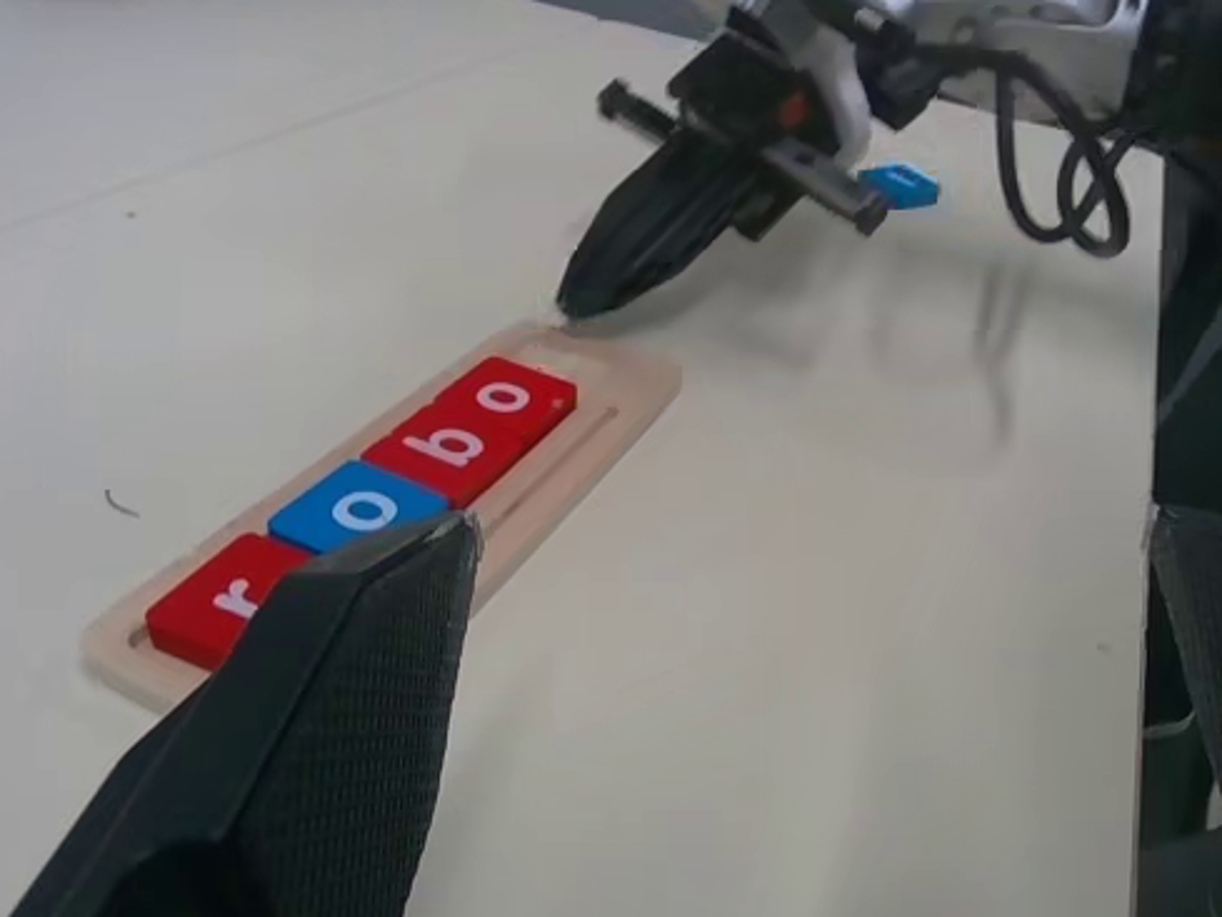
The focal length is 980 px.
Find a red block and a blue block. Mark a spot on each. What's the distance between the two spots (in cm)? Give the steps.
Red block: at (196, 623), depth ≈ 17.8 cm
Blue block: at (363, 498), depth ≈ 21.6 cm
Gap in the image plane ≈ 2.7 cm
Depth gap = 21.6 - 17.8 = 3.8 cm
Straight-line distance = √(gap in the image plane² + depth gap²) = √(2.7² + 3.8²) = 4.7 cm
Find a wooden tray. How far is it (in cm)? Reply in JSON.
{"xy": [623, 386], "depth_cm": 29.0}
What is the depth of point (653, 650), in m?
0.209
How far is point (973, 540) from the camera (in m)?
0.255
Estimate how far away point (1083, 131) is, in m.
0.336
